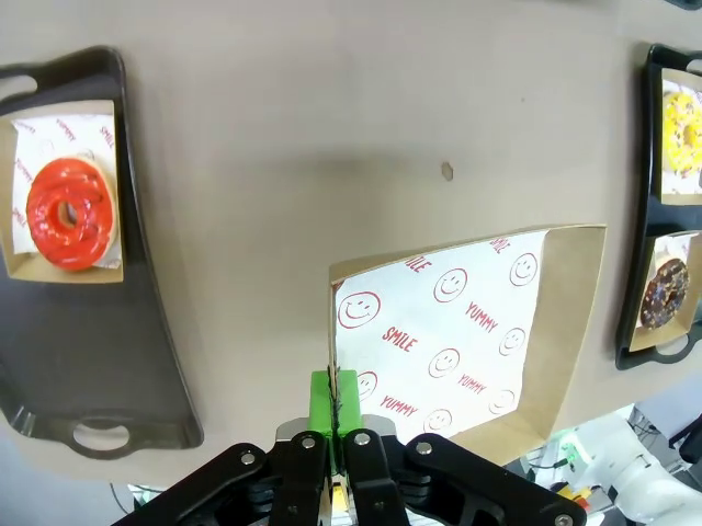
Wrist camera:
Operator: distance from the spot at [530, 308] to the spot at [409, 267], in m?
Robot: 0.080 m
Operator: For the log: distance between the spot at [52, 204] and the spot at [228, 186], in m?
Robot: 0.151 m
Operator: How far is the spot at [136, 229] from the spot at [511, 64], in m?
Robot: 0.359 m
